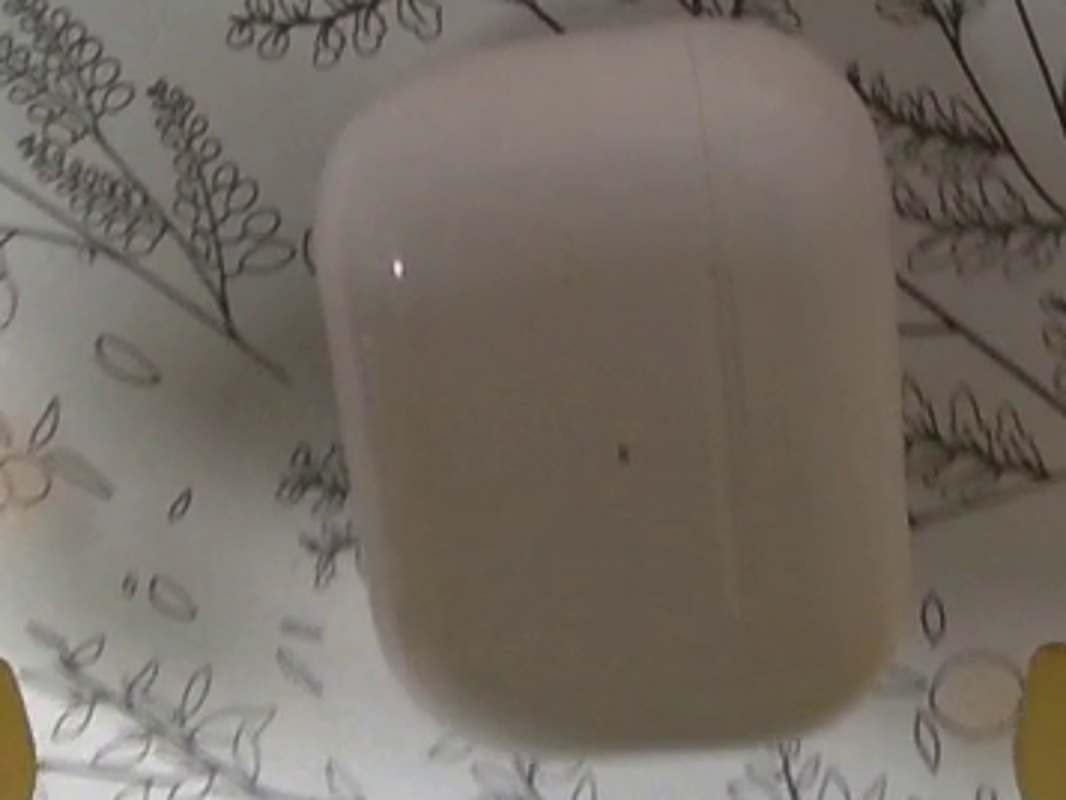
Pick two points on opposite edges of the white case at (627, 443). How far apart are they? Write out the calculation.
Real size ≈ 5.9 cm
Edge pixels: (580, 33), (662, 748)
Size in pixels = √((662 − 580)² + (748 − 33)²) = 720 px
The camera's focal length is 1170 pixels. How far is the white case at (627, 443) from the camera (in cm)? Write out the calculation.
Distance = focal length × real size / size in pixels = 1170 × 5.9 / 720 = 9.6 cm
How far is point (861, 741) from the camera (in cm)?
11.3
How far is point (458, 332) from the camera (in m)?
0.090
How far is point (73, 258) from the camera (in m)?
0.105
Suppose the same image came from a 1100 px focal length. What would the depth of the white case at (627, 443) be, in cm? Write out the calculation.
Distance = focal length × real size / size in pixels = 1100 × 5.9 / 720 = 9.0 cm
